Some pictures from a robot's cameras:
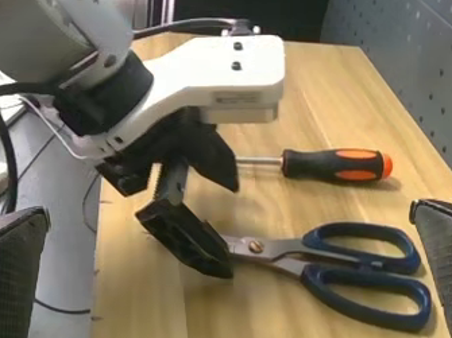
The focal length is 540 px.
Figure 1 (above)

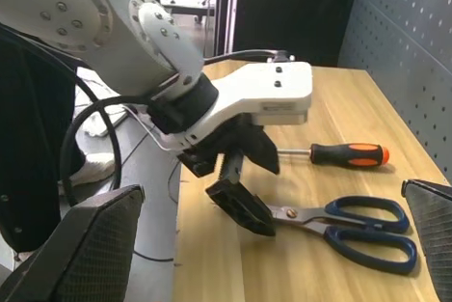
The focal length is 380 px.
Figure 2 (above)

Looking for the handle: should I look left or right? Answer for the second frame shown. Right.
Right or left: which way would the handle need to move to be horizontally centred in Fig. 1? Left.
